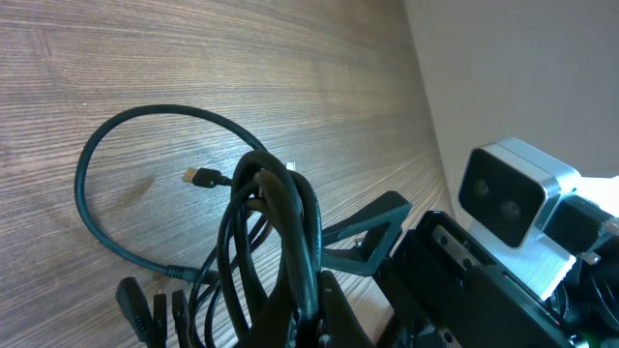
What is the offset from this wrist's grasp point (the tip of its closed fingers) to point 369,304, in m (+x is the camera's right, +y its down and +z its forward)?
(0.094, 0.168, 0.392)

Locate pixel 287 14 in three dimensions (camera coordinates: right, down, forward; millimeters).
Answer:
(-31, -226, 441)

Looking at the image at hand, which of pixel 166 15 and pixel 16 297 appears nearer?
pixel 16 297

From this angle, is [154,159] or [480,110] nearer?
[154,159]

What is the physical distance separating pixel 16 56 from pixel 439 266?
0.298 metres

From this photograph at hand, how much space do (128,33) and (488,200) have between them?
292 millimetres

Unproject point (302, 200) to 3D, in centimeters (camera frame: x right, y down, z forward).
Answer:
(-0.3, 0.9, 10.6)

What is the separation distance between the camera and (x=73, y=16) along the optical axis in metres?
0.227

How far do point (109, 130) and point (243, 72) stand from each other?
16.5 centimetres

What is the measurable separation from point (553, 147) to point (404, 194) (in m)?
0.458

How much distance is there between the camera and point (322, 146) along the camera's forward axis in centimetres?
45.6

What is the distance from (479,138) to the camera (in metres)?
0.888

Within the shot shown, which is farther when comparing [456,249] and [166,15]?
[166,15]

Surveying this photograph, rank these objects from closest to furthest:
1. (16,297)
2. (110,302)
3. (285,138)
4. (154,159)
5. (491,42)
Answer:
(16,297) → (110,302) → (154,159) → (285,138) → (491,42)

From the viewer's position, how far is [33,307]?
18.5 centimetres

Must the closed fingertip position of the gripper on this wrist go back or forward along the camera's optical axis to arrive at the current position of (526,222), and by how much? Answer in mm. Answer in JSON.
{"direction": "forward", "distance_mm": 51}

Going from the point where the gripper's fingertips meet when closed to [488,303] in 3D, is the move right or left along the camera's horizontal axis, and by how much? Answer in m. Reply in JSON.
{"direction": "right", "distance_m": 0.092}

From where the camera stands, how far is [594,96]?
2.415 feet

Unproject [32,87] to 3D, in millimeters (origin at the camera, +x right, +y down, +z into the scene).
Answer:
(-180, -57, 202)

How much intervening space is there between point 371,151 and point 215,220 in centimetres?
36.2

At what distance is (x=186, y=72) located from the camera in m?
0.294

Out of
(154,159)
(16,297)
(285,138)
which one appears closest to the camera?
(16,297)

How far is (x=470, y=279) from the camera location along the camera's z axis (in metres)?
0.169

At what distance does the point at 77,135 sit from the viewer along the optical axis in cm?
21.7

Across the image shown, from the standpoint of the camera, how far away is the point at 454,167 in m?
0.942

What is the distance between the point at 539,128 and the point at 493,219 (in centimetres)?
82.8

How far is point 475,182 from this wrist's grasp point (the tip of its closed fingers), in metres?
0.119
